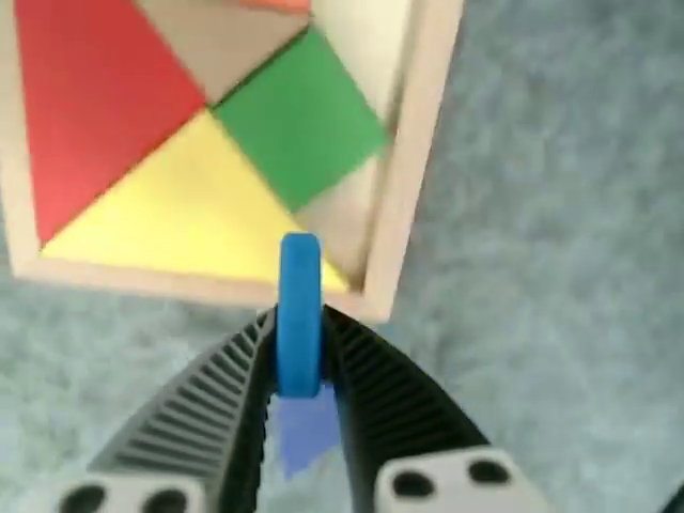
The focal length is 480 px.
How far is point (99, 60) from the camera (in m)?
0.133
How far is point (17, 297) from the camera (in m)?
0.168
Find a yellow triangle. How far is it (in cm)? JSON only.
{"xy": [176, 213], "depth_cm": 14.9}
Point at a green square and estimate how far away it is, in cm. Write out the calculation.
Position in the image: (298, 122)
Edges: (261, 67), (346, 173)
Apparent span = √((346 - 261)² + (173 - 67)²) = 136 px
Actual span ≈ 3.8 cm
Depth = focal length · actual span / apparent span = 480 · 3.8 / 136 = 13.4 cm
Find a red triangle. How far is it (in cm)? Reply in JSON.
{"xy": [91, 96], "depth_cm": 13.6}
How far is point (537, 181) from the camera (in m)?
0.153
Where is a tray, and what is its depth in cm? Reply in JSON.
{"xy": [416, 149], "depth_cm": 14.1}
